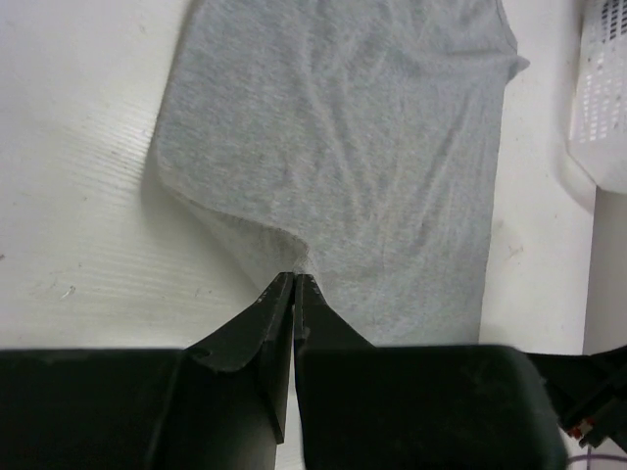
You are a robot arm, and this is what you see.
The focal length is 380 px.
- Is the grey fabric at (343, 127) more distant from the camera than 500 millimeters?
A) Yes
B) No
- B)
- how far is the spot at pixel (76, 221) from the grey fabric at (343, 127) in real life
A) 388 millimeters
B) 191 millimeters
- B)
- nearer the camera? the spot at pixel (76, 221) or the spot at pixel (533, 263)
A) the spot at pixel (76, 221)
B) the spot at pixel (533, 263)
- A)
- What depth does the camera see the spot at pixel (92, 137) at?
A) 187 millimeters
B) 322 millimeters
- A)
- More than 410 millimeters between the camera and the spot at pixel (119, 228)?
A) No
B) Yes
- A)
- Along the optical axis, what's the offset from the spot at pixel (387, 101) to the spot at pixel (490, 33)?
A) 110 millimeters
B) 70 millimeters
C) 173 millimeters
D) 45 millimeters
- A)
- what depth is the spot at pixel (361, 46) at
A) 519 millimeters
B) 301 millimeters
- B)
